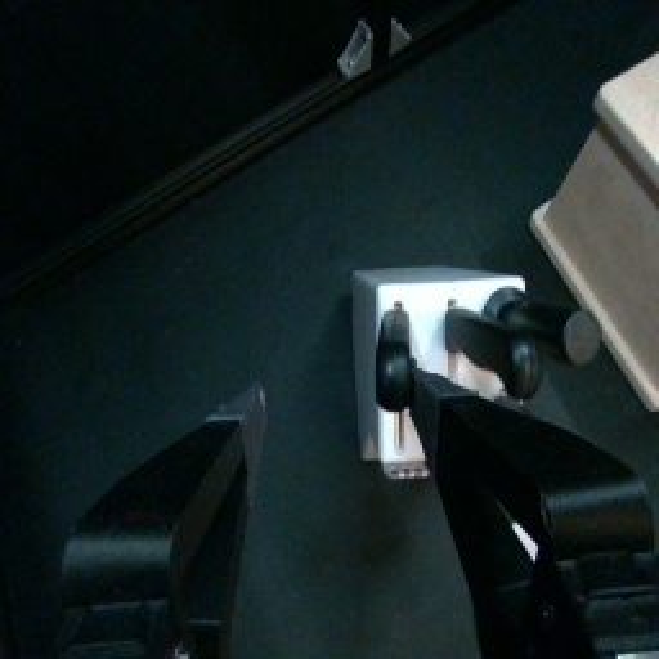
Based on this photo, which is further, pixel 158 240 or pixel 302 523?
pixel 158 240

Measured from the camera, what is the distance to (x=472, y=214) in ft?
1.16

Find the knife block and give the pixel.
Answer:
[431,335]

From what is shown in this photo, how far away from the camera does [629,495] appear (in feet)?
0.24

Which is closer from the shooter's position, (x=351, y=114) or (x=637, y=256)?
(x=637, y=256)

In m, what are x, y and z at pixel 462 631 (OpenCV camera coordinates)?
(0.085, 0.145, 0.258)

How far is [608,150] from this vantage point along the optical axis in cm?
26.6

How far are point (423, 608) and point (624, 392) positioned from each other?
0.635 ft

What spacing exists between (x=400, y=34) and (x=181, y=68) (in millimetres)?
204

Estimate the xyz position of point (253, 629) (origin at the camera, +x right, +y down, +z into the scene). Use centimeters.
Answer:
(-5.1, 14.6, 26.3)

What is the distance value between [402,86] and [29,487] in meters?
0.41

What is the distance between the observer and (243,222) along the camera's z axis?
35.9 centimetres

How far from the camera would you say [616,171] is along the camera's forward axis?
267mm

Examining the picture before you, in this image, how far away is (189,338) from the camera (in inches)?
12.91

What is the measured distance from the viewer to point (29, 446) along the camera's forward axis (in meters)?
0.31

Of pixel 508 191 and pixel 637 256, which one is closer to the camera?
pixel 637 256

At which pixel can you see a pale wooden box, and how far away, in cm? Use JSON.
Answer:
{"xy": [613, 220], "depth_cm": 28.2}

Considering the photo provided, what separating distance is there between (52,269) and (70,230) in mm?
29

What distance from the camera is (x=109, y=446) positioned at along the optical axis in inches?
11.96
